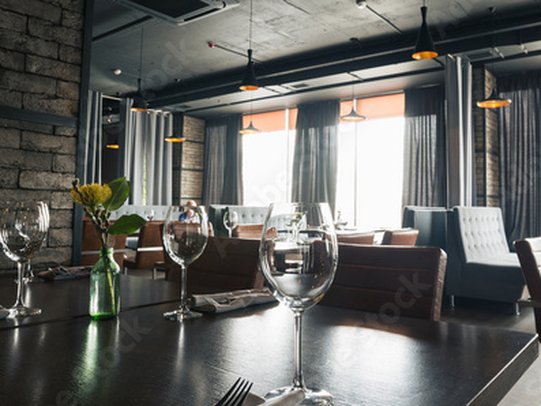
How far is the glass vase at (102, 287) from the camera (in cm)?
91.2
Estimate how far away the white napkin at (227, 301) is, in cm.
102.8
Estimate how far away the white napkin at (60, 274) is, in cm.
145.6
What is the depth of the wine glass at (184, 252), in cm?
97.0
